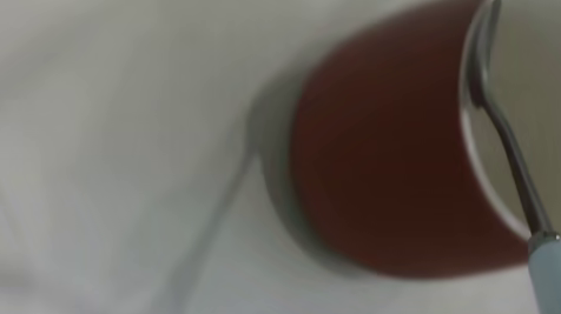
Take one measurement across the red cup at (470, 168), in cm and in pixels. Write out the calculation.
Physical span ≈ 8.3 cm
Edge pixels: (418, 6), (502, 266)
Apparent span = √((502 - 418)² + (266 - 6)²) = 273 px
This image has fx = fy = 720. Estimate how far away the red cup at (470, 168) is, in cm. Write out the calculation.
Distance from the camera = focal length × physical span / apparent span = 720 × 8.3 / 273 = 21.9 cm
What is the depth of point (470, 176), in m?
0.197
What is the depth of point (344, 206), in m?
0.238
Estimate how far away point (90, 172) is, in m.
0.230
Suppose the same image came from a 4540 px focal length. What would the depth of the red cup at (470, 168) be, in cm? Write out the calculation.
Distance from the camera = focal length × physical span / apparent span = 4540 × 8.3 / 273 = 138.0 cm
